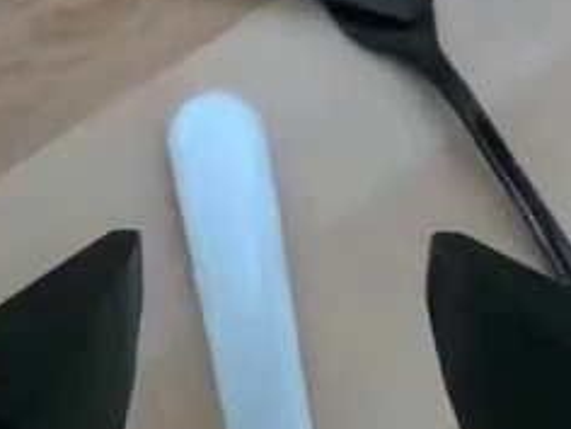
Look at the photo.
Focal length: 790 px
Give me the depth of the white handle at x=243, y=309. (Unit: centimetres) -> Approx. 14.3 centimetres
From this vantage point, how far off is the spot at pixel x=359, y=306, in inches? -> Approx. 5.9 inches
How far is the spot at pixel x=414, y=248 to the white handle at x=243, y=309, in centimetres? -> Approx. 3.6 centimetres
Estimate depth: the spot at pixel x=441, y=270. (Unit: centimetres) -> Approx. 10.8 centimetres
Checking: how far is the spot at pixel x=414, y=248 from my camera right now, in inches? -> Approx. 6.2 inches
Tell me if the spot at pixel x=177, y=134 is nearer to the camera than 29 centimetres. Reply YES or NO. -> YES
